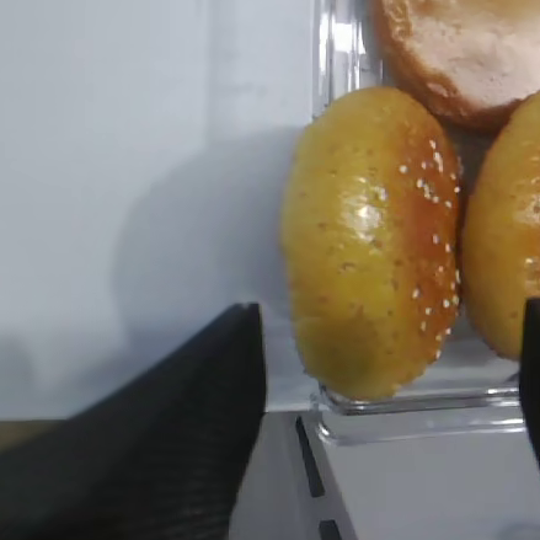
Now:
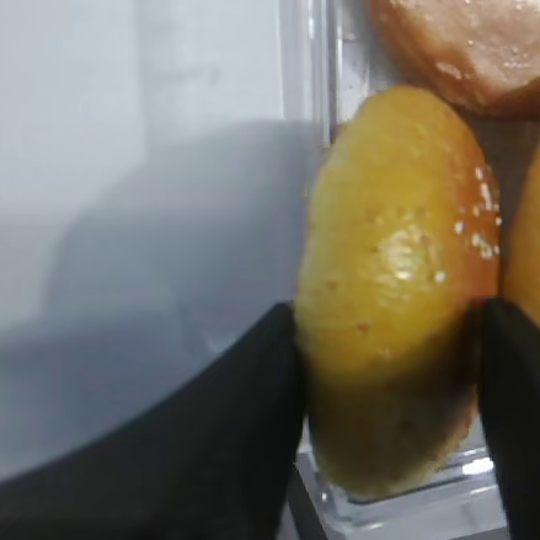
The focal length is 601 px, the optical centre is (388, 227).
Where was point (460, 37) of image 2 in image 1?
[447, 65]
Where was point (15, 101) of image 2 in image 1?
[118, 101]
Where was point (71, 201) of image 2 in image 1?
[148, 177]
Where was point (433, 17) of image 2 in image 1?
[425, 50]
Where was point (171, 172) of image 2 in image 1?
[223, 162]
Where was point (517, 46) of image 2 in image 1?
[495, 73]
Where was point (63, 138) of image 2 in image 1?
[147, 130]
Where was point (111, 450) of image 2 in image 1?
on the gripper
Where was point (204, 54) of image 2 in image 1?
[255, 76]
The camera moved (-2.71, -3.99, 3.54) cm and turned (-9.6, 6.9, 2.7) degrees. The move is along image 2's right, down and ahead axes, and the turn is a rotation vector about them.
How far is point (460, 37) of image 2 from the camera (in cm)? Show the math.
Same point in image 1: (447, 65)
Lens distortion: small
Without the rotation = (447, 65) rotated by (9.6, -6.9, -2.7) degrees = (365, -49)
Shift in x = 365 − 460 = -95 px
Pixels from centre = 365 − 388 = -23 px
Depth = (focal length × move right − pixels from centre × move ahead) ÷ shift = (601 × (-2.71) − (-23) × 3.54) ÷ (-95) = (-1628.71 − (-81.42)) ÷ (-95) = -1547.29 ÷ (-95) = 16.3 cm
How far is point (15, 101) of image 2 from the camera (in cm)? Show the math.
Same point in image 1: (118, 101)
Lens distortion: small
Without the rotation = (118, 101) rotated by (9.6, -6.9, -2.7) degrees = (-1, -5)
Shift in y = -5 − 101 = -106 px
Pixels from centre = -5 − 227 = -232 px
Depth = (focal length × move down − pixels from centre × move ahead) ÷ shift = (601 × (-3.99) − (-232) × 3.54) ÷ (-106) = (-2397.99 − (-821.28)) ÷ (-106) = -1576.71 ÷ (-106) = 14.9 cm
